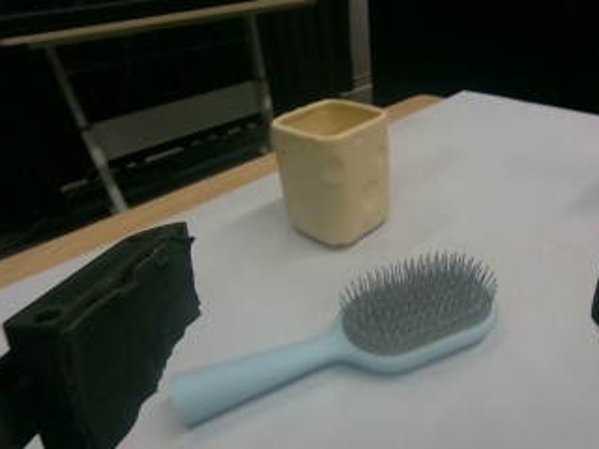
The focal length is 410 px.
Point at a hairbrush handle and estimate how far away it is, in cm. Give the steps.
Location: (216, 388)
Endpoints: (175, 404), (340, 329)
Size in pixels = √((340 − 175)² + (404 − 329)²) = 181 px
Physical size ≈ 10.8 cm
Depth = focal length × physical size / size in pixels = 410 × 10.8 / 181 = 24.5 cm
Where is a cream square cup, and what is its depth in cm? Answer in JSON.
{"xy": [350, 144], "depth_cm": 32.7}
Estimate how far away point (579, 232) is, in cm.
37.8
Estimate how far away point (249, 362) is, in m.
0.252
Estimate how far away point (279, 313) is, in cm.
31.8
